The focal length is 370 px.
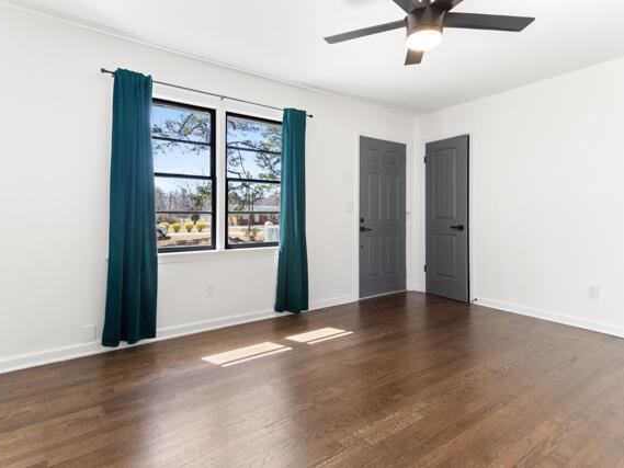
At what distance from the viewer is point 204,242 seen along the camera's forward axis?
3.85 m

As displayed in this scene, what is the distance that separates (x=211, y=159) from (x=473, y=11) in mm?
2623

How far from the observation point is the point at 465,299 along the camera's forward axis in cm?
498

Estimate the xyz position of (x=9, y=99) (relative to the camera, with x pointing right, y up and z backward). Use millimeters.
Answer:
(-2247, 1002, -2730)

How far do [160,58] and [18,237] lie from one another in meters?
1.95

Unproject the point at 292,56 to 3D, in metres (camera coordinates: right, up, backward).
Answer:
(-0.19, 1.71, -3.57)

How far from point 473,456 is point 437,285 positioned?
3.73m

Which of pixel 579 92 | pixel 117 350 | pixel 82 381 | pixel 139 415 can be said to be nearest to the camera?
pixel 139 415

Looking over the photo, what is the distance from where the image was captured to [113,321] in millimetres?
3089

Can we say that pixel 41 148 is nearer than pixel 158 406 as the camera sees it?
No

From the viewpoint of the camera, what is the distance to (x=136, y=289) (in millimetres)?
3164

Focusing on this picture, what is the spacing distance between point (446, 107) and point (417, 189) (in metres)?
1.21

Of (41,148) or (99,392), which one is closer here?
(99,392)

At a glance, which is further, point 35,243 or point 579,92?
point 579,92

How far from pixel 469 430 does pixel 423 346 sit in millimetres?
1300

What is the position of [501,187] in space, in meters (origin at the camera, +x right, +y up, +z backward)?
(2.36, 0.57, -4.65)

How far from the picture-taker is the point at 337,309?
458 centimetres

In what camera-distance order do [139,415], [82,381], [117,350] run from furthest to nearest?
[117,350], [82,381], [139,415]

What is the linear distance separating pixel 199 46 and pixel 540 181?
3904 mm

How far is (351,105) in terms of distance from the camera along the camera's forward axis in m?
4.91

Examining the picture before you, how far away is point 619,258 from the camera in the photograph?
3667 mm

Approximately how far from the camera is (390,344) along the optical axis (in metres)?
3.38

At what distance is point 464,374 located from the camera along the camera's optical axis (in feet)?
8.98
